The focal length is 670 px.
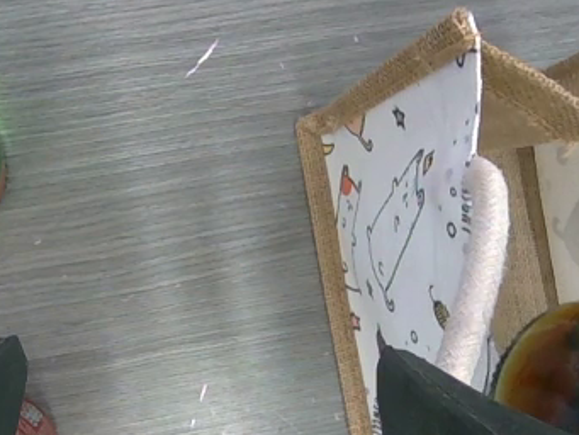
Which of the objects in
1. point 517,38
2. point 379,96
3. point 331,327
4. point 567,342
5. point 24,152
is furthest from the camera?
point 517,38

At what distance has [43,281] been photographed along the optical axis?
327mm

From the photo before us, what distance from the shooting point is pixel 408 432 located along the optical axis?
12.7 centimetres

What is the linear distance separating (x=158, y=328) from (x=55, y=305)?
2.15 inches

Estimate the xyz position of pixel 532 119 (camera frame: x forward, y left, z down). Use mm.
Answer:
(247, -84, -33)

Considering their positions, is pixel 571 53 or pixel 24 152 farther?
pixel 571 53

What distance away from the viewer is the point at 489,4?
0.388 meters

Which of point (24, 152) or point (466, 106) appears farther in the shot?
point (24, 152)

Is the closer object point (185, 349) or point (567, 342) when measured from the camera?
point (567, 342)

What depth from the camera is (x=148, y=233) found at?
340 mm

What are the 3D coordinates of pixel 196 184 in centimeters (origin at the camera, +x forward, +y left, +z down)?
(34.7, 4.9, -1.7)

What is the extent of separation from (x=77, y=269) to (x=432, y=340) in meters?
0.183

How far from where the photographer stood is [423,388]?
12.0 centimetres

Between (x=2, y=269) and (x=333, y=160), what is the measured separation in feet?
0.577

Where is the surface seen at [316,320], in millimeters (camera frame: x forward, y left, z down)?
(357, -14, 55)

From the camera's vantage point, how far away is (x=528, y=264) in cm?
38.2

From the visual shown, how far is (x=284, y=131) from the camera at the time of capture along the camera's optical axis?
0.359 m

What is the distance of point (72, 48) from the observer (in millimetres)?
337

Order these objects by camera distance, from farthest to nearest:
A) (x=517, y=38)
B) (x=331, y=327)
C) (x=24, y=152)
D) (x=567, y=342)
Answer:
(x=517, y=38) > (x=331, y=327) > (x=24, y=152) > (x=567, y=342)

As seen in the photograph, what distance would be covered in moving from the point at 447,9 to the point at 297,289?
0.565ft

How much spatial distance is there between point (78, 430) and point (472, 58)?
0.254 meters

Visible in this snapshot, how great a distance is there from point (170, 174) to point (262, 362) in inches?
4.33

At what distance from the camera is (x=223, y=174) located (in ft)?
1.149
